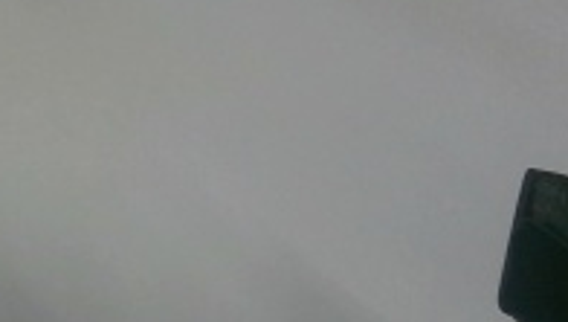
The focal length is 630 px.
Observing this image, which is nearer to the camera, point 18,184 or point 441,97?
point 18,184

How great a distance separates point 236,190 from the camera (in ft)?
0.65

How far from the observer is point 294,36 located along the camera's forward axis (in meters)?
0.27

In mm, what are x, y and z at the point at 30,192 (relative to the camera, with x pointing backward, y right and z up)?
(-174, -74, -9)

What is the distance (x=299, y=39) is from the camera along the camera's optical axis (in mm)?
264

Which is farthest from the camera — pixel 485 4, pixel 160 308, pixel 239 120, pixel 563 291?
pixel 485 4

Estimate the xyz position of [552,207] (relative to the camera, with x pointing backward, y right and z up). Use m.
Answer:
(-0.089, 0.034, -0.006)

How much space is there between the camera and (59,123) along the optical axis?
196 mm

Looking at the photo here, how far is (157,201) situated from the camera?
186 mm

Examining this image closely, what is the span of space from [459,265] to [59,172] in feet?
0.41

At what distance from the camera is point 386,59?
0.886 ft

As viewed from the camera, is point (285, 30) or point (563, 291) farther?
point (285, 30)

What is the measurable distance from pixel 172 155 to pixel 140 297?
54mm

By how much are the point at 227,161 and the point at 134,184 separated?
0.107 ft

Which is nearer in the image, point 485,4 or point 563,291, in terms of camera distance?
point 563,291

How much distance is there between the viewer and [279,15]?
0.897ft

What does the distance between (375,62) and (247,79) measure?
2.31 inches

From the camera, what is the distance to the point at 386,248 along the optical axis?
7.83 inches

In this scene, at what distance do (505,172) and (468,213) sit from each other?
0.03m

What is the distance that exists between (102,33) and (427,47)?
0.455 feet

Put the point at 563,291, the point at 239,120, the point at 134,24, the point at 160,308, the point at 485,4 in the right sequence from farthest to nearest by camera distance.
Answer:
the point at 485,4 → the point at 134,24 → the point at 239,120 → the point at 160,308 → the point at 563,291

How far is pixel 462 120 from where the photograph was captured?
25.4cm

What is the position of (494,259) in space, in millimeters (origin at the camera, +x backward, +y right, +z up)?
(-207, 63, -30)
